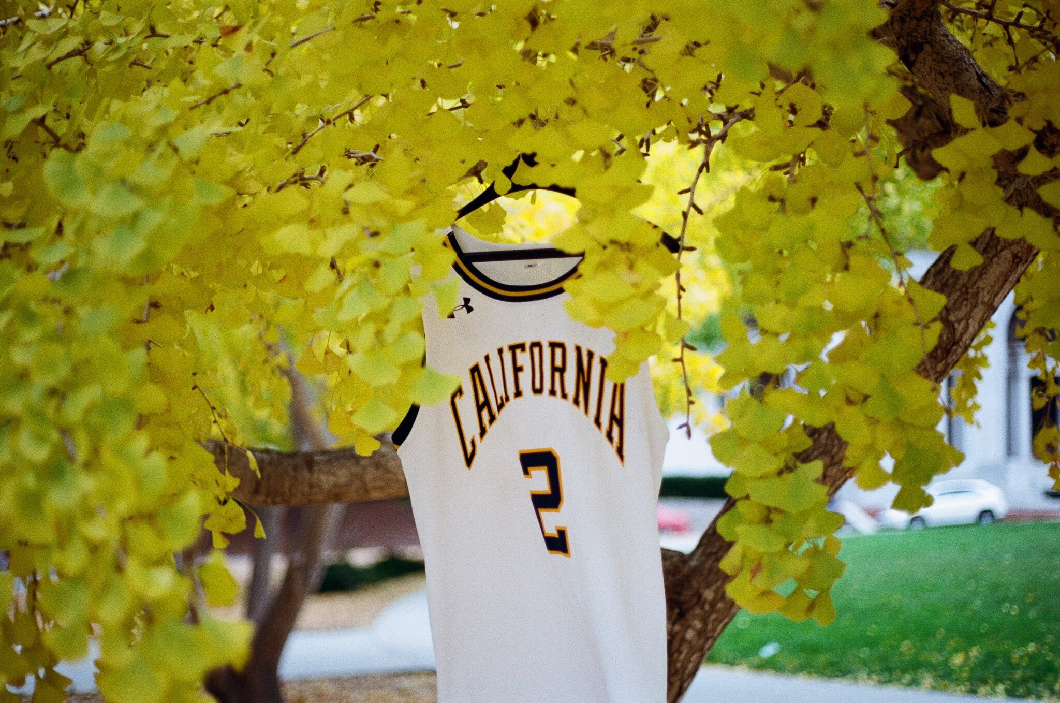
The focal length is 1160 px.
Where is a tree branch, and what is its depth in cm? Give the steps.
Pixel: (314, 475)
Opposite edges: (218, 465), (403, 477)
Apparent span = sqrt((403 - 218)^2 + (477 - 465)^2) = 185 px
Physical span ≈ 47.2 cm
Depth = focal length * physical span / apparent span = 1160 * 47.2 / 185 = 296.0 cm
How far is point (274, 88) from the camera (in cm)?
163.9
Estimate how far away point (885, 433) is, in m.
1.576
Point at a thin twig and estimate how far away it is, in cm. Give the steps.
Pixel: (680, 244)
Opposite edges: (687, 435), (709, 123)
Apparent span = sqrt((709 - 687)^2 + (435 - 123)^2) = 313 px
Physical span ≈ 49.6 cm
Depth = focal length * physical span / apparent span = 1160 * 49.6 / 313 = 183.8 cm
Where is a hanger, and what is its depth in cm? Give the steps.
Pixel: (517, 188)
Opposite edges: (462, 207), (678, 240)
Apparent span = sqrt((678 - 462)^2 + (240 - 207)^2) = 219 px
Physical span ≈ 38.1 cm
Depth = focal length * physical span / apparent span = 1160 * 38.1 / 219 = 201.8 cm
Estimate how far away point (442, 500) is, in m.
2.079
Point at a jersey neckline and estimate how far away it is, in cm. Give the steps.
Pixel: (500, 286)
Opposite edges: (453, 262), (562, 290)
Apparent span = sqrt((562 - 453)^2 + (290 - 262)^2) = 113 px
Physical span ≈ 19.9 cm
Depth = focal length * physical span / apparent span = 1160 * 19.9 / 113 = 204.3 cm
